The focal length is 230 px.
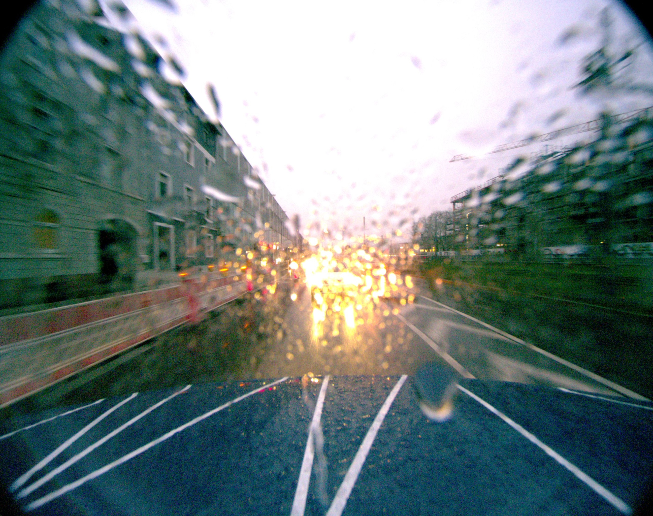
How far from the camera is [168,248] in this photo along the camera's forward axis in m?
16.8

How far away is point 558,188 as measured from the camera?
43068 mm

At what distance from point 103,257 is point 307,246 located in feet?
41.2

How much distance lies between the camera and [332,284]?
888cm

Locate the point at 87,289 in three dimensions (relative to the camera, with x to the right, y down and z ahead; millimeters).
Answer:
(-11086, 1339, 10589)

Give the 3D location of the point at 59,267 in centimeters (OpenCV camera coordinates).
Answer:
(-1110, 30, 950)

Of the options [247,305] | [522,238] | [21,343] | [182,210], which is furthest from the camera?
[522,238]

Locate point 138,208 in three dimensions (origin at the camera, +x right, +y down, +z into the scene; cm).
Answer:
(-1133, -308, 1371)

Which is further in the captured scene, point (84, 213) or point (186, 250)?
point (186, 250)

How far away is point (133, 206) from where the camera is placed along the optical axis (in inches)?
526

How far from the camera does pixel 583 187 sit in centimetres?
3787

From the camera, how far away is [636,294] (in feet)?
28.2

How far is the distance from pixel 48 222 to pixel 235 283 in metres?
8.64

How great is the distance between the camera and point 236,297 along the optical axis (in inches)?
343

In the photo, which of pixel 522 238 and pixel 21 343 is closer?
pixel 21 343

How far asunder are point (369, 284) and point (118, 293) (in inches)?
403

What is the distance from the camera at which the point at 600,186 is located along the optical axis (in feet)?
25.4

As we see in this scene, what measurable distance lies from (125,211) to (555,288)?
21.6 meters

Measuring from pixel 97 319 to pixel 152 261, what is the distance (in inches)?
539

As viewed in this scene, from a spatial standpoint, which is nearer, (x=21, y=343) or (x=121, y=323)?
(x=21, y=343)

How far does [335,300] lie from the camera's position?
8742 millimetres

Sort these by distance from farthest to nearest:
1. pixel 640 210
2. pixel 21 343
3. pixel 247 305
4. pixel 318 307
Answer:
1. pixel 640 210
2. pixel 247 305
3. pixel 318 307
4. pixel 21 343

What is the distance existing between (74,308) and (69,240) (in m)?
6.27
